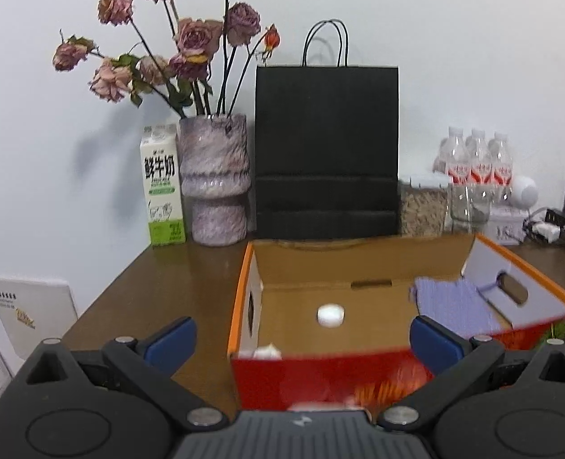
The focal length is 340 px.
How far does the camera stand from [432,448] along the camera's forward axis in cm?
4.7

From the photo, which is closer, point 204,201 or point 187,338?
point 187,338

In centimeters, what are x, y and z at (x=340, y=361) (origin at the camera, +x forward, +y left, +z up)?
(21.7, -4.0, -9.1)

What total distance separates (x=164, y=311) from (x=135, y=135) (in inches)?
17.98

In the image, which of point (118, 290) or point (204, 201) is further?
point (204, 201)

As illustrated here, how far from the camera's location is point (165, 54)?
62.7 cm

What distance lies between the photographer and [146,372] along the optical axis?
0.076m

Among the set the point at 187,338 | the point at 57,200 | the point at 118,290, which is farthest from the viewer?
the point at 57,200

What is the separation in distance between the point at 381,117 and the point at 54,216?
0.831 meters

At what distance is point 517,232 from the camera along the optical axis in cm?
57.3

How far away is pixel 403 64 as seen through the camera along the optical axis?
2.019ft

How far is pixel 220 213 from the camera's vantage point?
0.616 m

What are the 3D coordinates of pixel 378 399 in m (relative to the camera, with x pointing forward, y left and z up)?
(0.235, -0.075, -0.135)

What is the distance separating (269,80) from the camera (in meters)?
0.549

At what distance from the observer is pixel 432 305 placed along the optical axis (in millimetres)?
381

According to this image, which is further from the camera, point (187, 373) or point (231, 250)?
point (231, 250)

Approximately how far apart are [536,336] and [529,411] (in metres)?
0.252

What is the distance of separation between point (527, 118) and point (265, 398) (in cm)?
82.7

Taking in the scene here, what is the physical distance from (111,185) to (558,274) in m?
0.949

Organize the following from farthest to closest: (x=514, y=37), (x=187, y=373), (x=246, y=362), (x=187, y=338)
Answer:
(x=514, y=37) > (x=187, y=373) > (x=246, y=362) > (x=187, y=338)

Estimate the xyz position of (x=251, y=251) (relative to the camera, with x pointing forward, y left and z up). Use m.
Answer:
(0.415, 0.039, -0.027)

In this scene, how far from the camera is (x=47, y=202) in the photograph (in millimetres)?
742

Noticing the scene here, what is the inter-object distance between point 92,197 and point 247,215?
40.9cm
